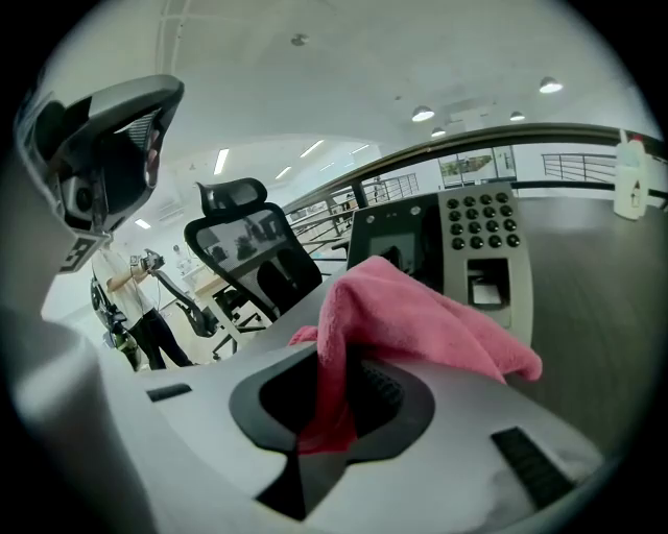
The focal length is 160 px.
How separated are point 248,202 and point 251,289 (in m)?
0.40

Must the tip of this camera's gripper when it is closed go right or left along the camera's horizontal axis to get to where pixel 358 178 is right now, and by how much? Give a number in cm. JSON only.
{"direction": "right", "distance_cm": 13.1}

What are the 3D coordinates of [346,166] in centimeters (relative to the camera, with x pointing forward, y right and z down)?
(513.9, 35.3, -347.9)

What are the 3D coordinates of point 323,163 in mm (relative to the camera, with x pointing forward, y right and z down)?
(5442, -506, -3833)

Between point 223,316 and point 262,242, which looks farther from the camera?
point 223,316

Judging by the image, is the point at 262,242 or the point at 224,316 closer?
the point at 262,242

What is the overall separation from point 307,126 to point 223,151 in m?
1.88

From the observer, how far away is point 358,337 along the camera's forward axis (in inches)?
3.83

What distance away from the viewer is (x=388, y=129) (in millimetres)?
3910

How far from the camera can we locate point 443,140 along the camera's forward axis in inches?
18.58

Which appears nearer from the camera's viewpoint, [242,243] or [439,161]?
[242,243]

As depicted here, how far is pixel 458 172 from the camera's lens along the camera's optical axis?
4883mm

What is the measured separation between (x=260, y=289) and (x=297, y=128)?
2834 millimetres

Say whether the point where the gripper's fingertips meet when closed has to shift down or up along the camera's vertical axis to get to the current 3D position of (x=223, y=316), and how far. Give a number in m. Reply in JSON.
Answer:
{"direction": "down", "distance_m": 0.282}

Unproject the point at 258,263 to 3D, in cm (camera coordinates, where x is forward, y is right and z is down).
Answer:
(56.9, -30.0, 0.2)

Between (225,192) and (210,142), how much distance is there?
181.9 centimetres

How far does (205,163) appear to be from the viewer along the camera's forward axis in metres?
3.24

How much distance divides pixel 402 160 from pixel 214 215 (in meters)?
0.81

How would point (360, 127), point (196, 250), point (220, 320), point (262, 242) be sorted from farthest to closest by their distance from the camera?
point (360, 127) → point (220, 320) → point (262, 242) → point (196, 250)

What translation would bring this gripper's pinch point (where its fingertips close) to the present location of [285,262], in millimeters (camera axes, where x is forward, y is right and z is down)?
(586, -223, -55)

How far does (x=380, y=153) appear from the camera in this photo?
4353 millimetres

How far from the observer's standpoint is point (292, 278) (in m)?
0.70

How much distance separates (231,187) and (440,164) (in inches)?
291.12

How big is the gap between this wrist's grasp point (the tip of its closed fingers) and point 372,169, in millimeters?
841

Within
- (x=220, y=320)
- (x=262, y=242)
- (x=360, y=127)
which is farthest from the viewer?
(x=360, y=127)

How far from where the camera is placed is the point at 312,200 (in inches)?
44.91

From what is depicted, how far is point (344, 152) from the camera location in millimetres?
4858
